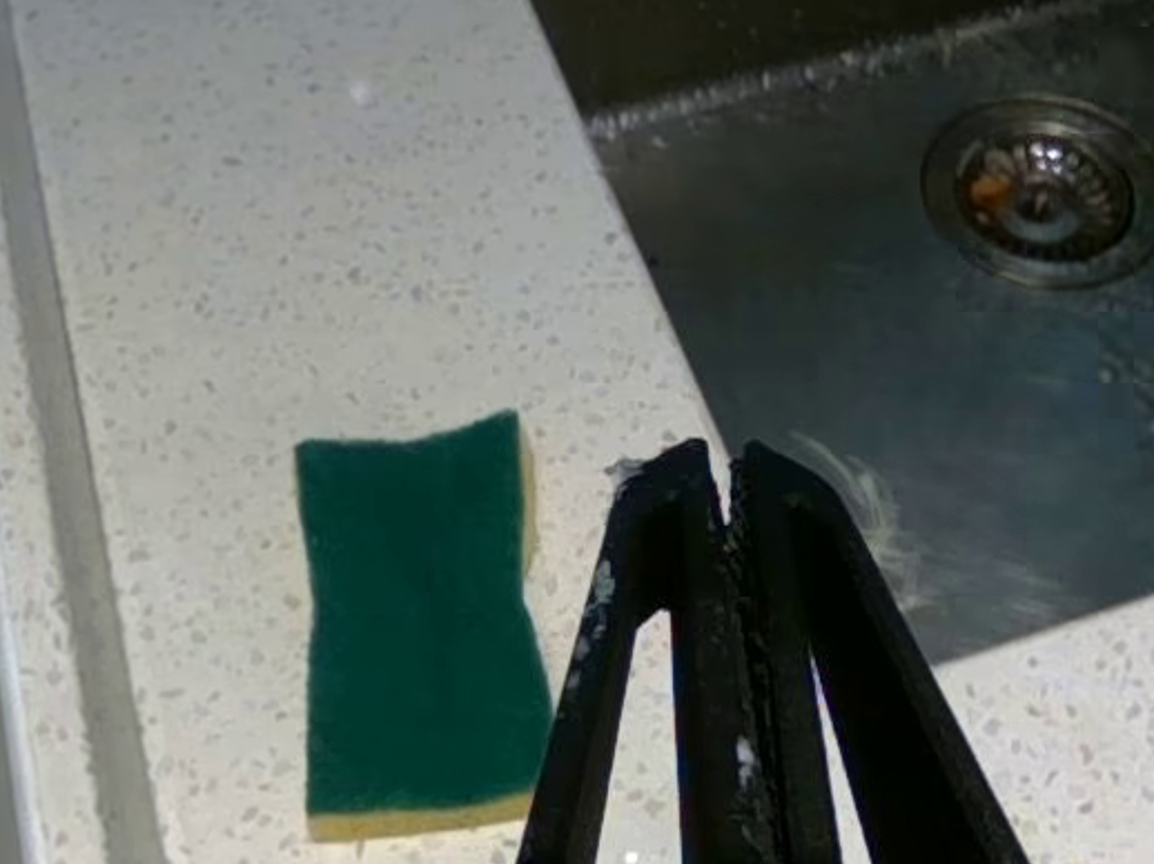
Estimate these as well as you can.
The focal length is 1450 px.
<question>Is the green sponge narrow enough to be grasped by fingers that can open only to 0.039 metres? Write 1 for yes and 0 for no.</question>
<answer>0</answer>
<question>Identify the direction, left or right, in which the round drain must move to be horizontally centred in the picture.</question>
<answer>left</answer>
<question>What 3D move in camera directions (left/right, up/down, forward/back) takes the round drain @ [1050, 201] to the position of the green sponge @ [426, 740]? (Unit: meters)</question>
<answer>left: 0.257, down: 0.216, back: 0.377</answer>
